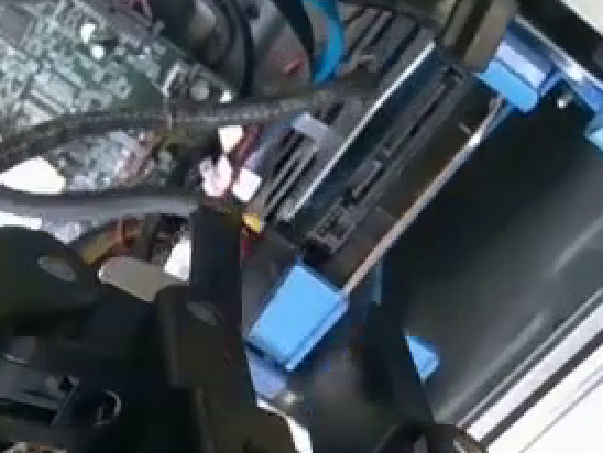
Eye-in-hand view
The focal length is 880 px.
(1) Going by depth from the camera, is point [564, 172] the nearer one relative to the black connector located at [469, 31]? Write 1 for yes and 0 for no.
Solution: 0
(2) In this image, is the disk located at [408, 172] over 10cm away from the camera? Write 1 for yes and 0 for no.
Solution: 1
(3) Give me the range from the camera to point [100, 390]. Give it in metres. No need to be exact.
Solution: Estimated at 0.11m.
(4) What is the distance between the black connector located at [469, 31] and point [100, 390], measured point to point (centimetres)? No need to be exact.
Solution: I get 10cm.
